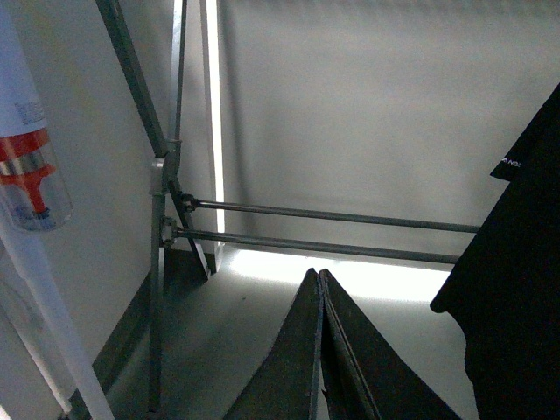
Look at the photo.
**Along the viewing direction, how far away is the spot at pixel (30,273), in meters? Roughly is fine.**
0.59

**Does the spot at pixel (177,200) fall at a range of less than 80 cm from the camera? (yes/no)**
No.

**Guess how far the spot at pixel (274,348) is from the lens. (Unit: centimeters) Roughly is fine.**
7

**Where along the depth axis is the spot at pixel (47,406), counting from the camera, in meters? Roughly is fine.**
0.96

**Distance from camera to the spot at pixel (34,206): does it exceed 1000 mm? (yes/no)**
No.

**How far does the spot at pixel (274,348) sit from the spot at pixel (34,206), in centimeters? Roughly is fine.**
59

